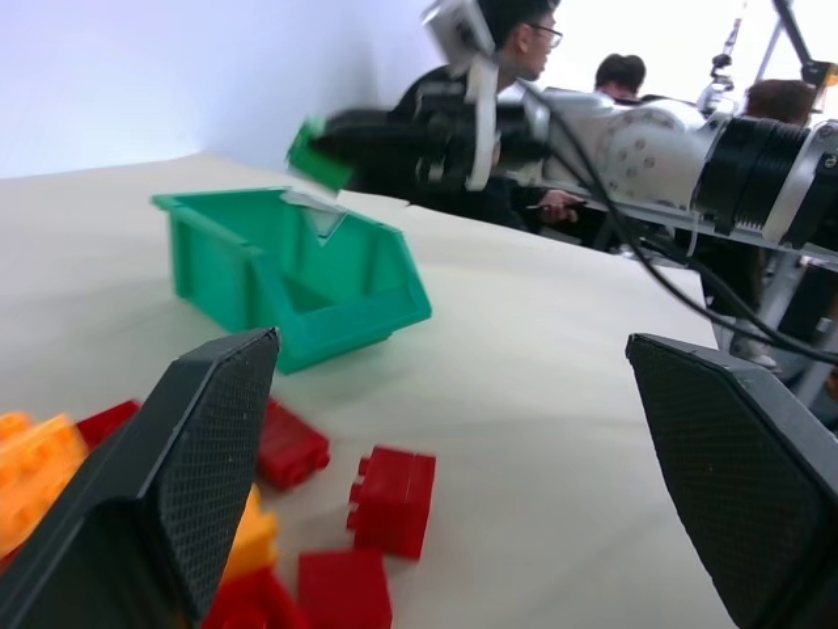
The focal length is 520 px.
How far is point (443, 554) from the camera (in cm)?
21.1
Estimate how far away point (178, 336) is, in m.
0.33
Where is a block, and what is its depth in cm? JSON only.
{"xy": [342, 583], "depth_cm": 17.9}
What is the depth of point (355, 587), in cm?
17.8
